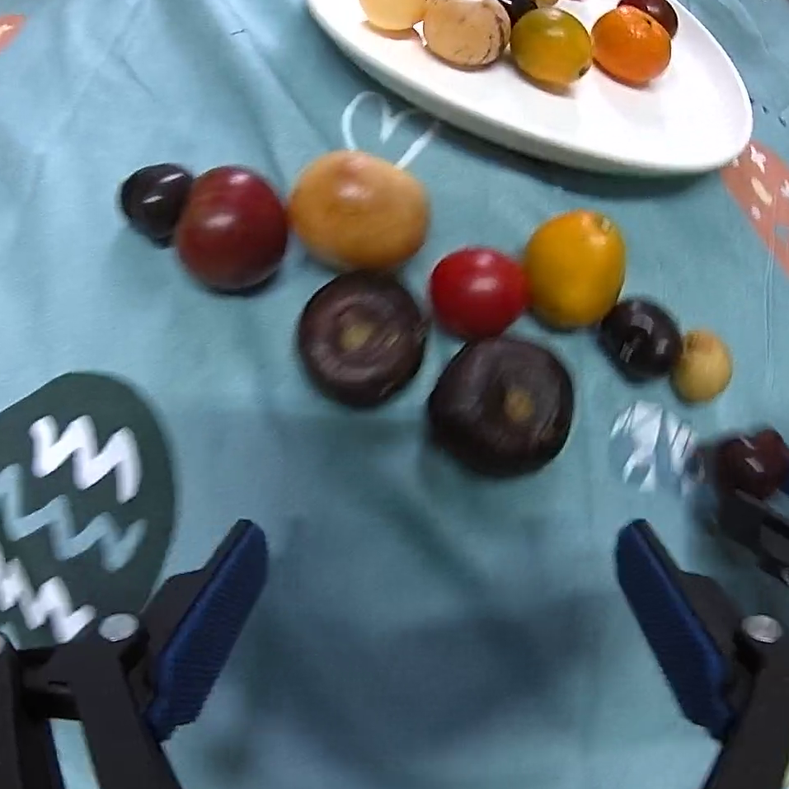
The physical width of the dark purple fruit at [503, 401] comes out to 4.3 cm.
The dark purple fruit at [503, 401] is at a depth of 14.6 cm.
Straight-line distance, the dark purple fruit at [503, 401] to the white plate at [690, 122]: 21.0 cm.
